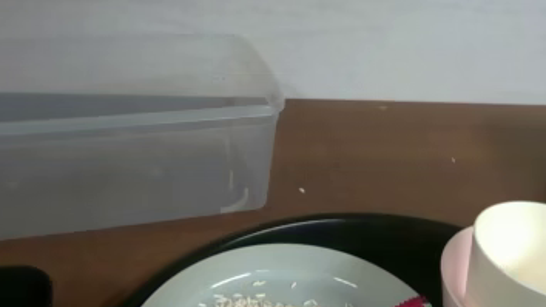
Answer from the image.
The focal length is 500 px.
Prompt: Length of the straight line joining the surface at [262, 96] and the surface at [11, 19]?
Response: 33.8cm

Prompt: What's the length of the vector from the surface at [276, 45] to the surface at [267, 190]?
Response: 24.7cm

Prompt: which is nearer, the surface at [346, 289] or the surface at [407, 136]
Response: The surface at [346, 289]

Prompt: If I'm looking through this camera, how far away is the surface at [276, 45]?
Response: 59.8cm

Prompt: If you measured straight from the surface at [346, 289] to the surface at [230, 40] with a ruler, what would you get?
Response: 35.6cm

